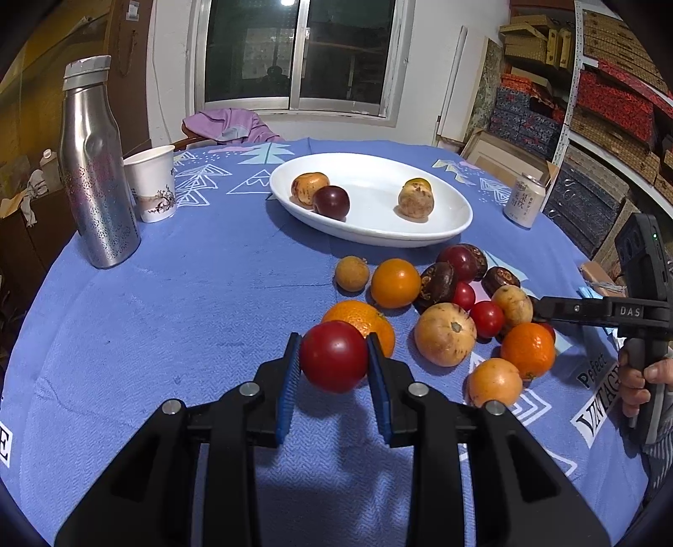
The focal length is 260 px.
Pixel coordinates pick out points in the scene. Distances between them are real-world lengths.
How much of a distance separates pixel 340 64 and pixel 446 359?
5.167 feet

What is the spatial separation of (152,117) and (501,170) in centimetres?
190.5

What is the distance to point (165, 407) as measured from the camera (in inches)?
2.43

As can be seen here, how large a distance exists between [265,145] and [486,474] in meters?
0.595

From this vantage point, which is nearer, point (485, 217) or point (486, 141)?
point (485, 217)

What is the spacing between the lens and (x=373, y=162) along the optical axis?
1.299 feet

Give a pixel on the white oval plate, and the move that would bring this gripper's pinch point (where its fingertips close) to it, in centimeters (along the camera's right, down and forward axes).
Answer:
(379, 240), offset (4.1, -6.7, 9.4)

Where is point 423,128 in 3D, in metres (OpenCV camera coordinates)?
(0.562, -0.917, 1.336)

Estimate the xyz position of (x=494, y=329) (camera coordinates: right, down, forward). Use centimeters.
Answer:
(12.5, 4.0, 17.0)

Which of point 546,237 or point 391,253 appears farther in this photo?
point 546,237

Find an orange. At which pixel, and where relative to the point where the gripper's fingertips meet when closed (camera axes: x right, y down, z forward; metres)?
(370, 318), offset (0.022, -0.011, 0.017)

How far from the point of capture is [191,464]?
54 millimetres

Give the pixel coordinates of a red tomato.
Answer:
(335, 356)

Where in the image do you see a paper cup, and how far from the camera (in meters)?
[154,185], 0.234 meters

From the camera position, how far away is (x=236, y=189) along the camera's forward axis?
336 mm

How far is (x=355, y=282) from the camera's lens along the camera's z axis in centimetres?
19.9

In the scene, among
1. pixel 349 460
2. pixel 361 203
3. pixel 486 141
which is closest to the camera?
pixel 349 460

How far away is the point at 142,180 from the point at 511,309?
38.6cm

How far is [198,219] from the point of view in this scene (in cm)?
27.3

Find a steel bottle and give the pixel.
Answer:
(99, 168)

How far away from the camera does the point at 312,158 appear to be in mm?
367

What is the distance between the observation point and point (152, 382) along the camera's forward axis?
12.8 centimetres
